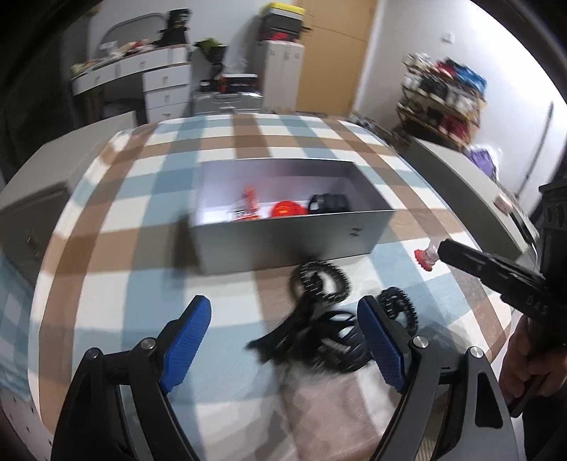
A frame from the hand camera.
Depth to the grey open box at pixel (284, 241), please.
About 18.0cm.
What is the distance between the camera and the pinkish cloth at pixel (326, 408)?
About 12.6cm.
Say which is nearer to the lens: the table at pixel (124, 213) or the black hair clip at pixel (326, 312).
The black hair clip.
Determine the distance from the grey open box at pixel (284, 241) to the pinkish cloth at pixel (326, 408).
About 13.9cm.
